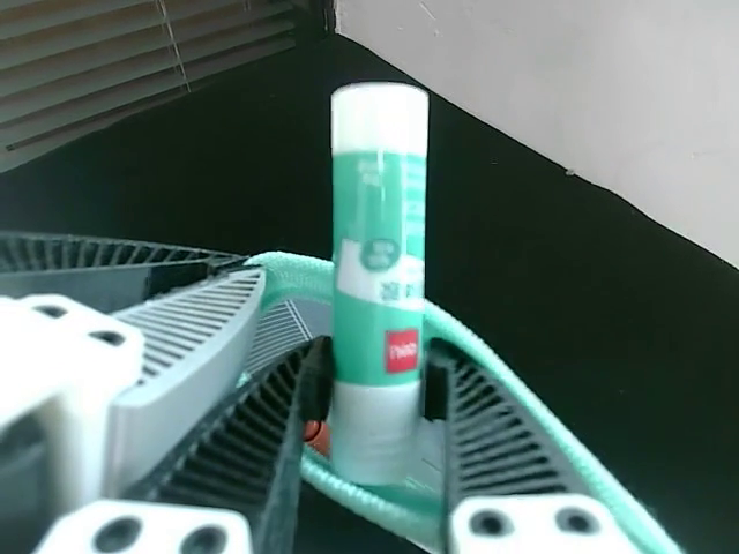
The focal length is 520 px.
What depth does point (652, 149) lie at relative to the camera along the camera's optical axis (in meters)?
0.472

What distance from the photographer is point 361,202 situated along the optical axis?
110 millimetres

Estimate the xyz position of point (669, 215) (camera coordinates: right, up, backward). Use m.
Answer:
(0.269, 0.058, -0.491)

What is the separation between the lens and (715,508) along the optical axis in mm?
352

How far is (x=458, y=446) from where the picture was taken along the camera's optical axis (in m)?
0.091

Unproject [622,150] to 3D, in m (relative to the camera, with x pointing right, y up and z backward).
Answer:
(0.227, 0.120, -0.495)

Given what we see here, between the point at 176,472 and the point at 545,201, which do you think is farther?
the point at 545,201

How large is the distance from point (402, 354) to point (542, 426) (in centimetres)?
3.3

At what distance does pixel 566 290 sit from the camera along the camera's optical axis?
46.1 centimetres

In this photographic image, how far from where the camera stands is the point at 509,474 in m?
0.084

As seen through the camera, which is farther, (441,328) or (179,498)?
(441,328)

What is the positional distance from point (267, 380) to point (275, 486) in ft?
0.105

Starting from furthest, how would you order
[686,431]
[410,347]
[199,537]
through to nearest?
[686,431] > [410,347] > [199,537]

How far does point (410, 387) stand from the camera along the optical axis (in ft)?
0.384

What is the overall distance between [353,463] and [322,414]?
14 mm

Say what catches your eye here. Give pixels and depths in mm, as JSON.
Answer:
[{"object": "glue stick", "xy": [379, 266], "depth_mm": 110}]

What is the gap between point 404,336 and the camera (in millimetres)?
114

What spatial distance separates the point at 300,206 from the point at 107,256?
359 millimetres
